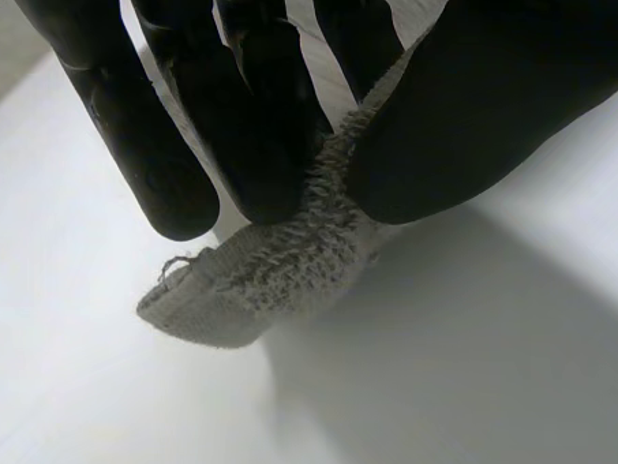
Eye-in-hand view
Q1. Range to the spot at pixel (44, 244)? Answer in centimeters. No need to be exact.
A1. 35 centimeters or so.

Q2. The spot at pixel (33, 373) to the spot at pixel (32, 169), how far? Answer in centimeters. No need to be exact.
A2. Somewhere around 23 centimeters.

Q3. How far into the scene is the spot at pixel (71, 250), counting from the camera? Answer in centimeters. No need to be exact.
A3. That's 32 centimeters.

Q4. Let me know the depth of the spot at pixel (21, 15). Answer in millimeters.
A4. Roughly 635 millimeters from the viewpoint.

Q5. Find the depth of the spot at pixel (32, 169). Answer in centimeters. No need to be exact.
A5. It's roughly 45 centimeters from the lens.

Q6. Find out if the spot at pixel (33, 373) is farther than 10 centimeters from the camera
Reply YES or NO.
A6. YES.

